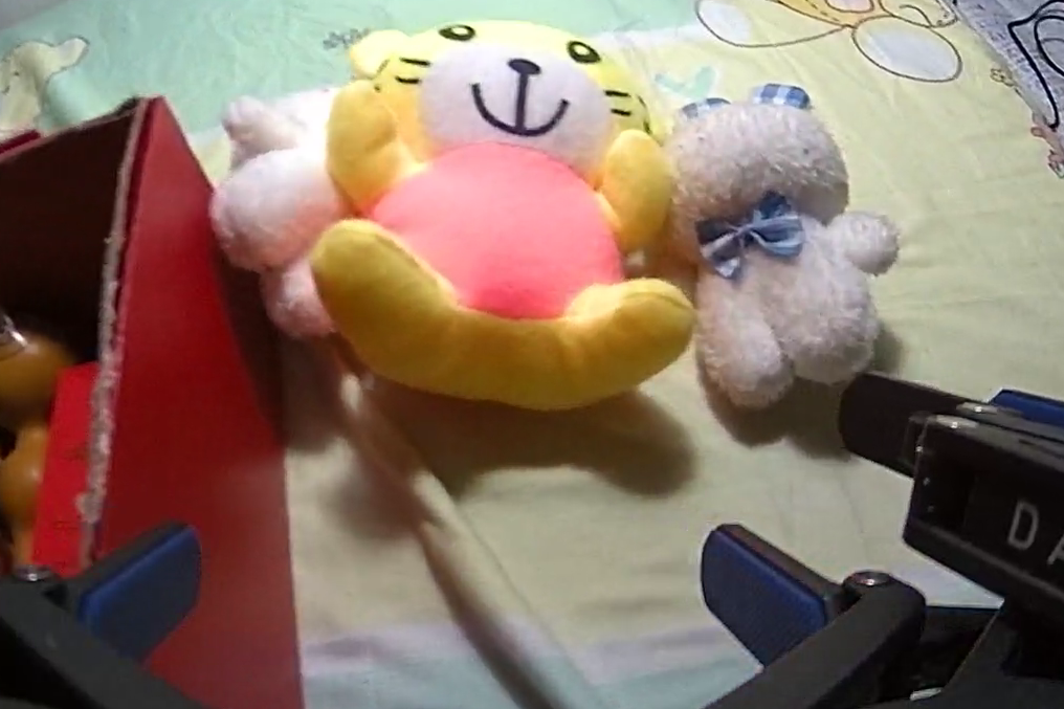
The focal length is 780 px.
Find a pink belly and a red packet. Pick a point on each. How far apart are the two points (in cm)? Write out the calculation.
Pink belly: at (501, 230), depth ≈ 26.3 cm
Red packet: at (66, 471), depth ≈ 26.6 cm
Difference across the image ≈ 18.5 cm
Depth difference = 26.6 - 26.3 = 0.3 cm
Distance = sqrt(difference across the image^2 + depth difference^2) = sqrt(18.5^2 + 0.3^2) = 18.5 cm
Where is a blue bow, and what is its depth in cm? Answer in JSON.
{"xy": [773, 241], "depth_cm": 26.9}
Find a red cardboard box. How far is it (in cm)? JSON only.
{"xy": [186, 398], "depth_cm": 22.4}
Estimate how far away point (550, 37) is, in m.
0.310
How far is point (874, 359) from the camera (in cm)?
28.5
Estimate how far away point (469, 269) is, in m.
0.258
